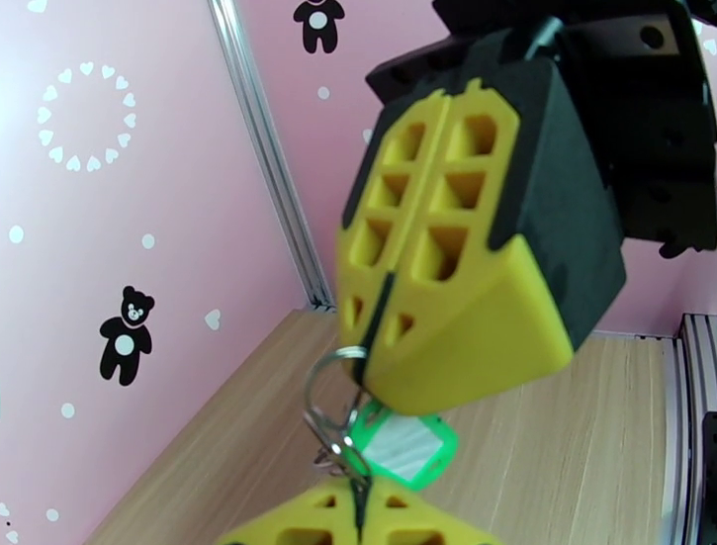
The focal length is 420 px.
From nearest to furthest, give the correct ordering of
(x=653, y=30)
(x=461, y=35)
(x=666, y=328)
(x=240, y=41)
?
(x=653, y=30), (x=461, y=35), (x=666, y=328), (x=240, y=41)

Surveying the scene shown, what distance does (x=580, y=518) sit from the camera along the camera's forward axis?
12.66 inches

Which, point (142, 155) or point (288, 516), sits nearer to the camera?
point (288, 516)

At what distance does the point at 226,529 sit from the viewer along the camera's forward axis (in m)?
0.426

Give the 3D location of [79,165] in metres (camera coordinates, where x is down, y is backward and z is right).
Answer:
(-0.159, -0.476, -0.401)

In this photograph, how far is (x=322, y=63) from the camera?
0.639 meters

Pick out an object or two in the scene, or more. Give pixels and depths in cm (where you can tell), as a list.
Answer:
- green-tag key [404,448]: 8.8 cm
- metal rings [334,401]

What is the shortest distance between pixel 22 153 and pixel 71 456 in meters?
0.434

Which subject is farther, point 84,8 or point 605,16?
point 84,8

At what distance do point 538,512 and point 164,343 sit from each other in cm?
58.1

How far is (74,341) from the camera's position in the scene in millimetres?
473

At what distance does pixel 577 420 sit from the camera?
43.4 centimetres

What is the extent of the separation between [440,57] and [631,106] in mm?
53

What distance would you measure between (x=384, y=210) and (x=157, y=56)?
689mm

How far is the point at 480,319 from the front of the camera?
64mm

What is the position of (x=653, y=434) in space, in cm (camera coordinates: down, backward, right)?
(18.9, -36.7, 35.5)

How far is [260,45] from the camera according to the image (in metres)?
0.672

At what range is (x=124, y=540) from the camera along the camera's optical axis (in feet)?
1.376
